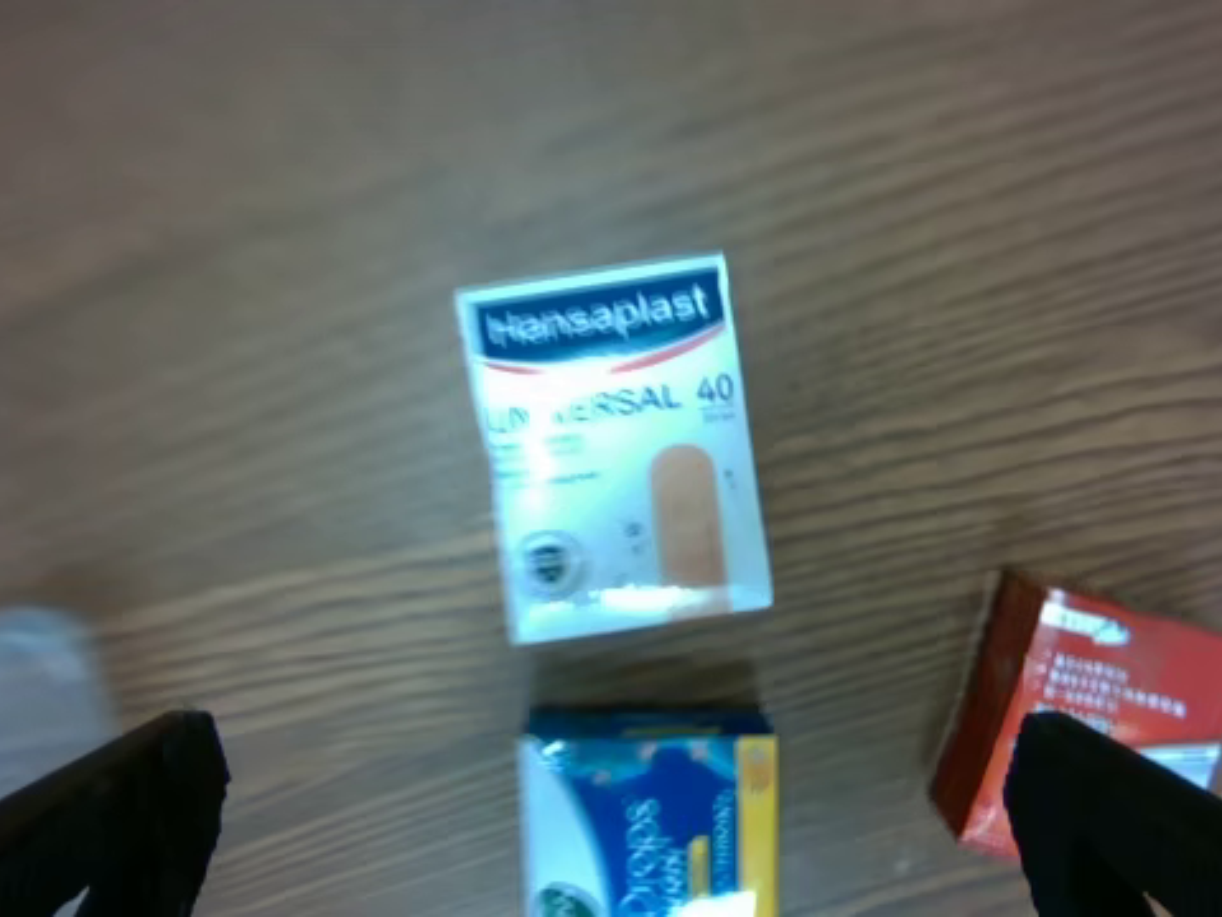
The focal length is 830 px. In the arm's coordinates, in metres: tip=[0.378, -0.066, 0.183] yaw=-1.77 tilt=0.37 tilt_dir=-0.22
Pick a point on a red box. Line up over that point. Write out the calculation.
Red box: at (1139, 673)
Going straight down, the gripper lands at: (601, 542)
Offset right in the picture ≈ 0.166 m
Offset up in the picture ≈ -0.041 m
Picture right, in the arm's axes = (cos(yaw), sin(yaw)) = (cos(-1.77), sin(-1.77)) = (-0.198, -0.980)
Picture up, in the arm's axes = (-sin(yaw), cos(yaw)) = (0.980, -0.198)
Move = offset right × picture right + offset up × picture up = 0.166 × (-0.198, -0.980) + (-0.041) × (0.980, -0.198) = (-0.073, -0.155) m
Goal = tip + move = (0.378, -0.066) + (-0.073, -0.155) = (0.305, -0.221) m
Length of the move = √((-0.073)² + (-0.155)²) = 0.171 m
Lined up already (within 0.02 m)? 0.171 ≥ 0.02, so no
